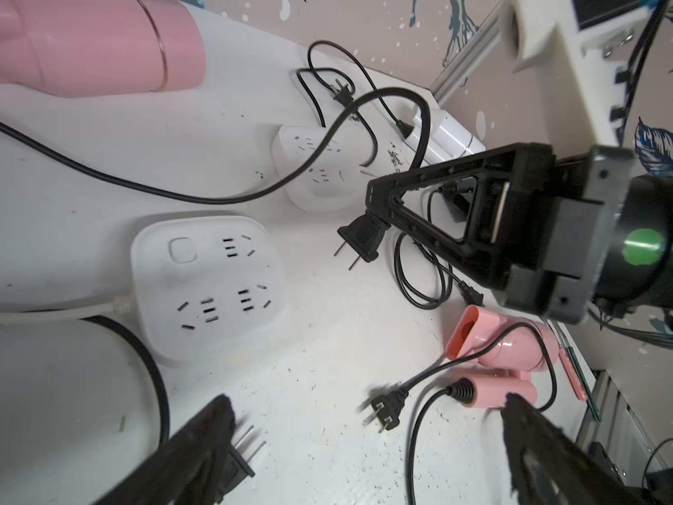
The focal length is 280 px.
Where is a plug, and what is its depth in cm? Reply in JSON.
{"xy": [359, 240], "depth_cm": 17.2}
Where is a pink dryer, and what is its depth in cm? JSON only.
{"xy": [94, 43], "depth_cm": 20.6}
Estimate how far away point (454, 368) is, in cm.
34.4
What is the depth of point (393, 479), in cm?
24.8
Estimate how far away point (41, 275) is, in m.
0.176
